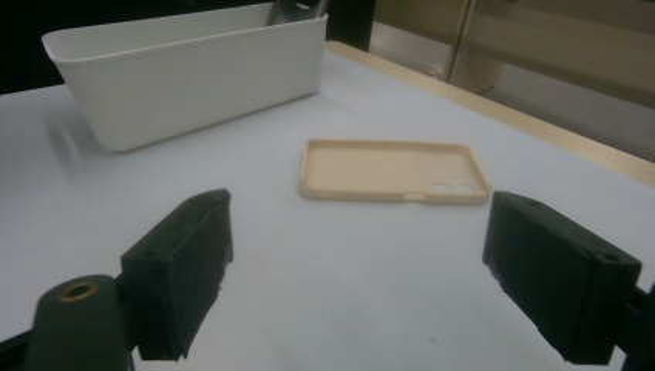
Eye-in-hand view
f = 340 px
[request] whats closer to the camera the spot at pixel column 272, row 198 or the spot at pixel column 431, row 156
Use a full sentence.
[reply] Comparing the spot at pixel column 272, row 198 and the spot at pixel column 431, row 156, the smaller distance from the camera belongs to the spot at pixel column 272, row 198.
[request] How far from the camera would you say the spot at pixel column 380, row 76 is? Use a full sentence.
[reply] The spot at pixel column 380, row 76 lies at roughly 49.4 centimeters from the camera.
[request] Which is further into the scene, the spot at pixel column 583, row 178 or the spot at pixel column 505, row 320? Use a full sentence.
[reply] Of the spot at pixel column 583, row 178 and the spot at pixel column 505, row 320, the one farther from the camera is the spot at pixel column 583, row 178.
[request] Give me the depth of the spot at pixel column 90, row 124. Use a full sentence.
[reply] The spot at pixel column 90, row 124 has a depth from the camera of 30.4 centimeters.
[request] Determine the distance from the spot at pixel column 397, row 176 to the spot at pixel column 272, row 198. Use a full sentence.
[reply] The spot at pixel column 397, row 176 and the spot at pixel column 272, row 198 are 11.6 centimeters apart.
